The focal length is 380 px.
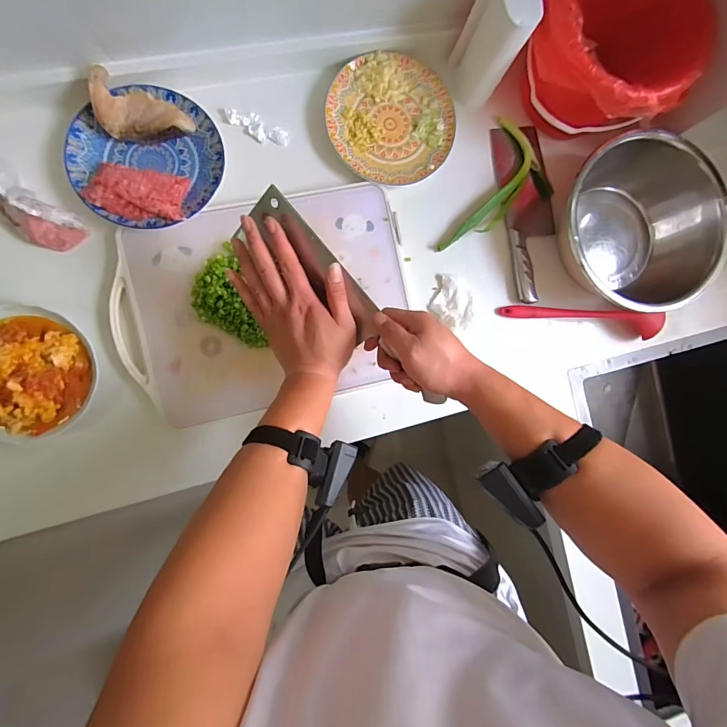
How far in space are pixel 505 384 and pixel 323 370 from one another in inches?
7.76

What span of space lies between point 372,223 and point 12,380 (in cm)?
54.3

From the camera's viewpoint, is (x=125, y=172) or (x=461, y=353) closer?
(x=461, y=353)

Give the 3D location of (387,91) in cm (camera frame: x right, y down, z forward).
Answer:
(4.0, -43.7, 60.4)

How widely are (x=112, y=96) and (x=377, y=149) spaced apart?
380 millimetres

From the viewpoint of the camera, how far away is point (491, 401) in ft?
1.261

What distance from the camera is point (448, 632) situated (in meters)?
0.310

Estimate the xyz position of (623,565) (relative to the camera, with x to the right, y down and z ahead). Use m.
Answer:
(0.239, 0.184, 0.345)

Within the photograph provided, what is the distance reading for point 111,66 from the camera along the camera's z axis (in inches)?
21.07

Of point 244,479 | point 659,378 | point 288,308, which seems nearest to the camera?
point 244,479

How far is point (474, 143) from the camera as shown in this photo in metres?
0.654

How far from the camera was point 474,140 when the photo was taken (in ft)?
2.146

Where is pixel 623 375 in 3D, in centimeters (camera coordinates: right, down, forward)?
(64.6, 2.9, 92.2)

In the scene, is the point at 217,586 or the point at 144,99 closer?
the point at 217,586

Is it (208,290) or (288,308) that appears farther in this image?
(208,290)

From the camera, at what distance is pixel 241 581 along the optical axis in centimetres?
30.3

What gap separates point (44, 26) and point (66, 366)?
2.283 feet

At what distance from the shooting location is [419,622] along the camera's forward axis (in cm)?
31.5

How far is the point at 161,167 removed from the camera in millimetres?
577

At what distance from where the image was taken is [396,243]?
1.998ft

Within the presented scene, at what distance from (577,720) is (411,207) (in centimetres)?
67.9

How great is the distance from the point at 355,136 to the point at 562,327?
18.84 inches

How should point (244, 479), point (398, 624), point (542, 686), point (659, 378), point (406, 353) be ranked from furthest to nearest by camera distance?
1. point (659, 378)
2. point (406, 353)
3. point (244, 479)
4. point (398, 624)
5. point (542, 686)
